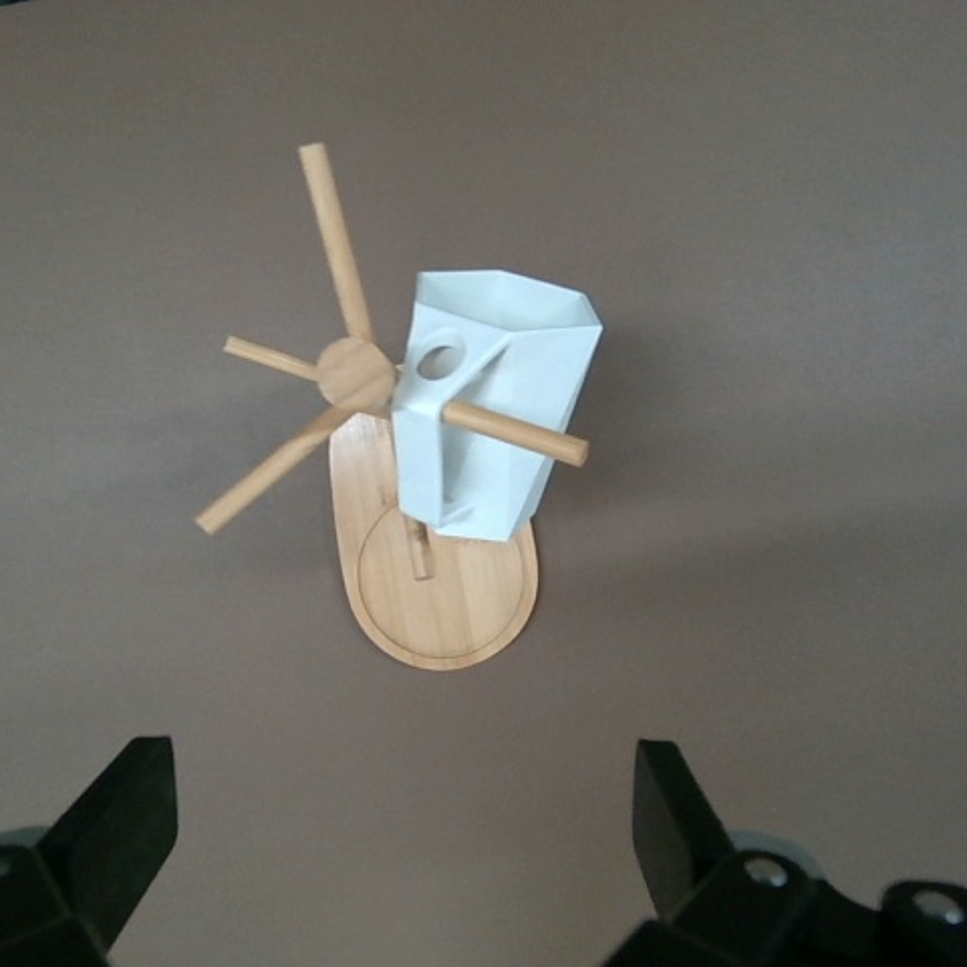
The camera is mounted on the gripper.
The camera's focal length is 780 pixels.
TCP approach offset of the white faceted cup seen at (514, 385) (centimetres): 14.8
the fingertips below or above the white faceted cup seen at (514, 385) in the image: below
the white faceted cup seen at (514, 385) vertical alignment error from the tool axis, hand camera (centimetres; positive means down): -9.1
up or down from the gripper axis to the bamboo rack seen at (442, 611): down
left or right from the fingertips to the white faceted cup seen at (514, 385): right
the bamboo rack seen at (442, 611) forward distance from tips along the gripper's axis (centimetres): 39.0
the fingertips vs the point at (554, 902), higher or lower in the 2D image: higher
